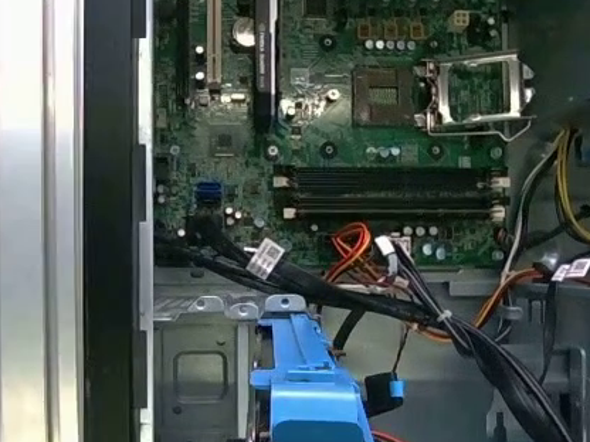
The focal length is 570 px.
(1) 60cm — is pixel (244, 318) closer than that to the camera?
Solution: Yep.
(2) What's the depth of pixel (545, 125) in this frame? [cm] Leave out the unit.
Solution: 38.6
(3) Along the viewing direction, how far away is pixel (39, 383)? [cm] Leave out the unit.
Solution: 37.9
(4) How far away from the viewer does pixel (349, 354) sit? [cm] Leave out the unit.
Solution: 40.2
